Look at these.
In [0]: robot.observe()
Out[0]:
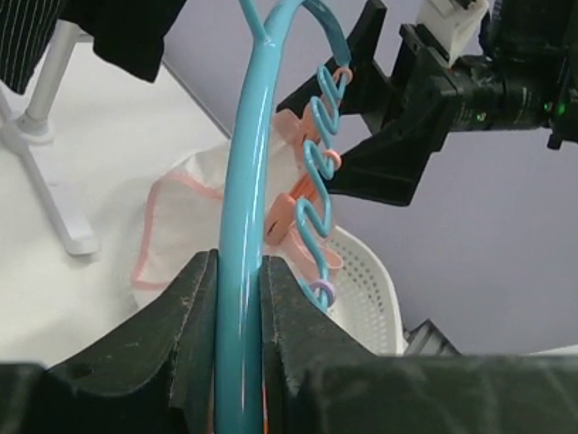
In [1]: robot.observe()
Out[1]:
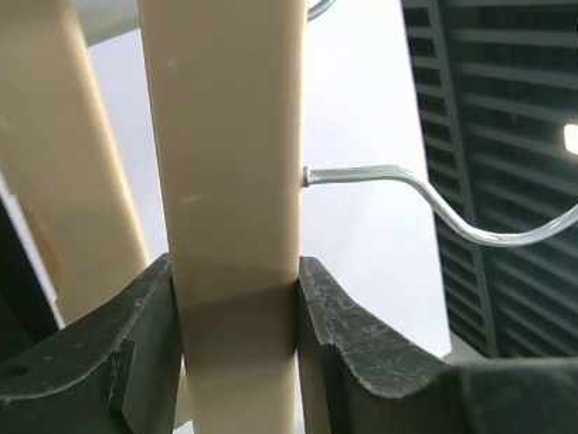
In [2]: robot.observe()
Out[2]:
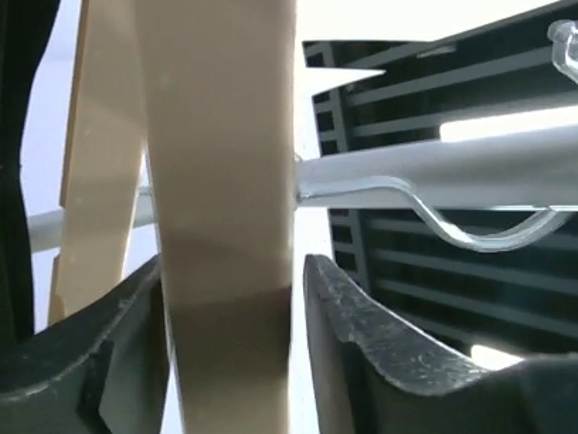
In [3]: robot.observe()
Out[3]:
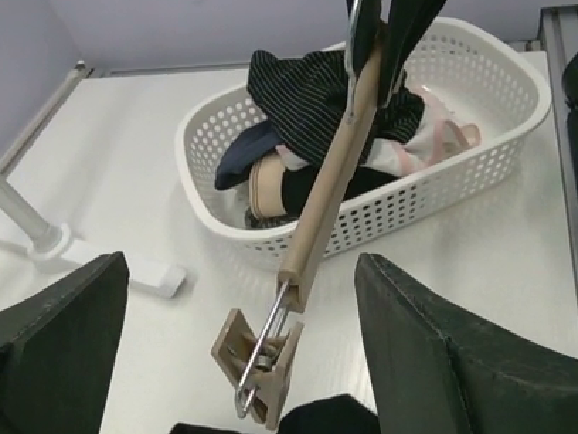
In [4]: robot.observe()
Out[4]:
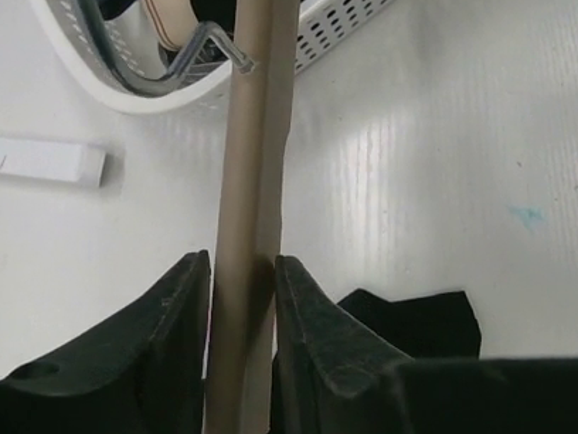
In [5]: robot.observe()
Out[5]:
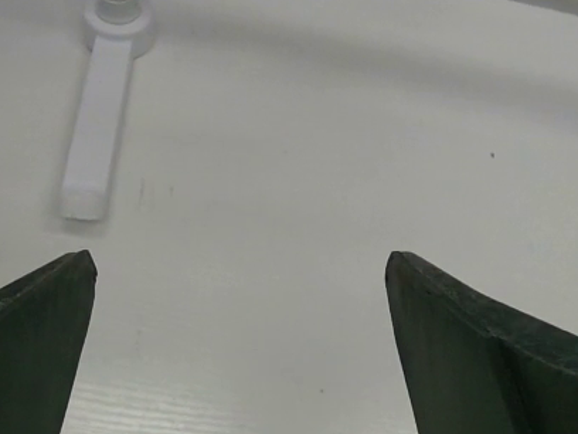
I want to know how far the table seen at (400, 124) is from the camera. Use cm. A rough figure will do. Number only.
47
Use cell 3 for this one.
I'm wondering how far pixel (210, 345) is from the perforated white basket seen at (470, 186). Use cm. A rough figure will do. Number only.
29
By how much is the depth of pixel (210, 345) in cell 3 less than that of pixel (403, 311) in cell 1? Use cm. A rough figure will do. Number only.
51
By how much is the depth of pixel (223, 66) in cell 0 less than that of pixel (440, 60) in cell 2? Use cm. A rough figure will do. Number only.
175
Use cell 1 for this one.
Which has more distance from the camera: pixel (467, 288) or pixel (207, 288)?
pixel (467, 288)
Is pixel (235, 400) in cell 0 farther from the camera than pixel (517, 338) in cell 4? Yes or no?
No.
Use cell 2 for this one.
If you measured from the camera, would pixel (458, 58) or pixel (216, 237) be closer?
pixel (216, 237)
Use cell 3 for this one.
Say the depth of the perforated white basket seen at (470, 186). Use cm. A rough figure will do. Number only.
54
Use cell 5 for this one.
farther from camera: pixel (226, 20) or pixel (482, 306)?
pixel (226, 20)
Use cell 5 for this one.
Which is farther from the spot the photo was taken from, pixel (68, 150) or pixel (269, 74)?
pixel (269, 74)
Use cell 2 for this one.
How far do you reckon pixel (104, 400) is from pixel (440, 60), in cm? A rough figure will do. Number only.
290
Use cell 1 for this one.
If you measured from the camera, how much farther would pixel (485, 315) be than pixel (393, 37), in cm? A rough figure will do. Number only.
311
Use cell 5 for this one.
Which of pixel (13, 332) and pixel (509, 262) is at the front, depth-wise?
pixel (13, 332)
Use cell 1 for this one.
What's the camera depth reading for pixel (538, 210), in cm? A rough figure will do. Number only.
319
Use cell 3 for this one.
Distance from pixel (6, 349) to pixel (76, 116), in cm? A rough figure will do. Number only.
82
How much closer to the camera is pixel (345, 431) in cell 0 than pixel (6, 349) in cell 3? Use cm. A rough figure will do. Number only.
5
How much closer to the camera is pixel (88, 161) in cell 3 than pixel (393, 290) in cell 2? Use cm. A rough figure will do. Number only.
266
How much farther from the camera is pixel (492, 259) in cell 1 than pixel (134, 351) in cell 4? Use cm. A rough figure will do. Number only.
372
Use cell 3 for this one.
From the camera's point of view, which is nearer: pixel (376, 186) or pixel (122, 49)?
pixel (376, 186)
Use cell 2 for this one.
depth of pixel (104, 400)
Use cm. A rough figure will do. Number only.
8
